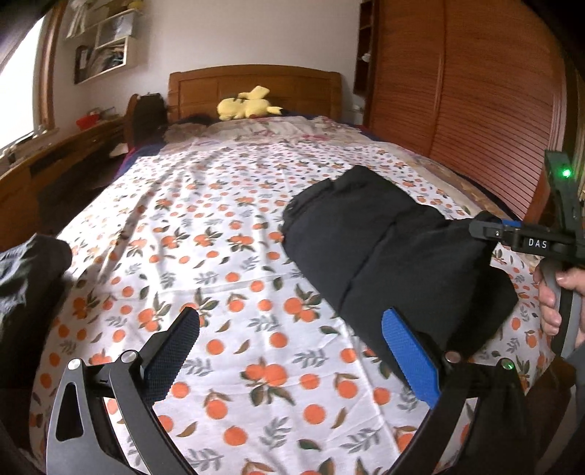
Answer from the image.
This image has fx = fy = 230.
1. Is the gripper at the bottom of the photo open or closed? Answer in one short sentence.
The gripper is open.
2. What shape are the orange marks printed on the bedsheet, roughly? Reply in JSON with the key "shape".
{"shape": "round"}
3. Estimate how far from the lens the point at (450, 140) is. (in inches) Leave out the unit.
33.1
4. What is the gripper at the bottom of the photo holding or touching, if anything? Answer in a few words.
Nothing that can be seen
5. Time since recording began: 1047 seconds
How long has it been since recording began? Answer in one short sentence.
It has been 1047 seconds since recording began.
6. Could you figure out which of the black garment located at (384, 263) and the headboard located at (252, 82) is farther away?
headboard
